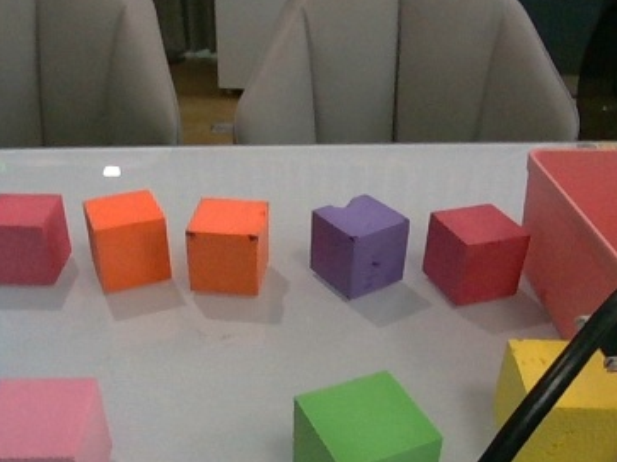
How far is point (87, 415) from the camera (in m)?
0.369
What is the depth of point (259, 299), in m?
0.573
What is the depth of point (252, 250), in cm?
54.0
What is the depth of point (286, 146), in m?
0.955
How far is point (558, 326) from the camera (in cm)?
52.7
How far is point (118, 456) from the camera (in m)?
0.422
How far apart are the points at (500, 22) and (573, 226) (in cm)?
62.0
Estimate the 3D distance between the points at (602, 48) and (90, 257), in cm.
222.8
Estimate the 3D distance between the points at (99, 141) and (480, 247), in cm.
67.0
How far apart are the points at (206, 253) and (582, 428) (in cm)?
30.4
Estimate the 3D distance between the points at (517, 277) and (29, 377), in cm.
40.1
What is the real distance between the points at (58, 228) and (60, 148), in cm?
49.6
